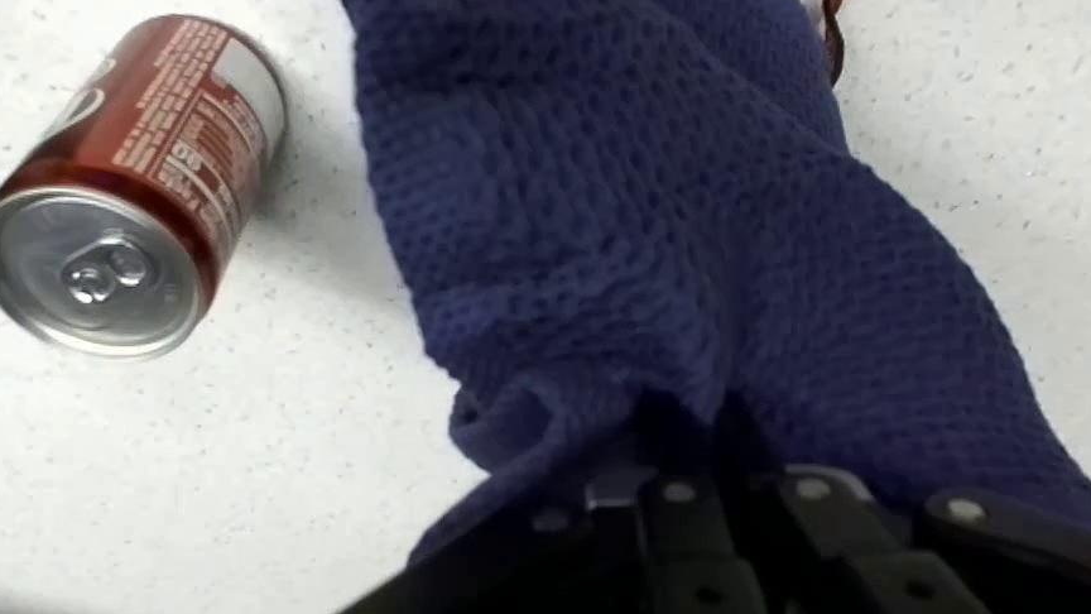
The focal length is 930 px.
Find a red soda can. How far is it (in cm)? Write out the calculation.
Pixel: (152, 162)
Edges: (58, 119), (229, 259)
Size in the image = sqrt((229 - 58)**2 + (259 - 119)**2) = 221 px
Physical size ~ 5.4 cm
Distance = focal length * physical size / size in the image = 930 * 5.4 / 221 = 22.7 cm
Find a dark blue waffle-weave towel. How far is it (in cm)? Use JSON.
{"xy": [592, 162], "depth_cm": 13.9}
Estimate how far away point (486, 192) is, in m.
0.135
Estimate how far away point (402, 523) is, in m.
0.455
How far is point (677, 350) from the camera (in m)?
0.141
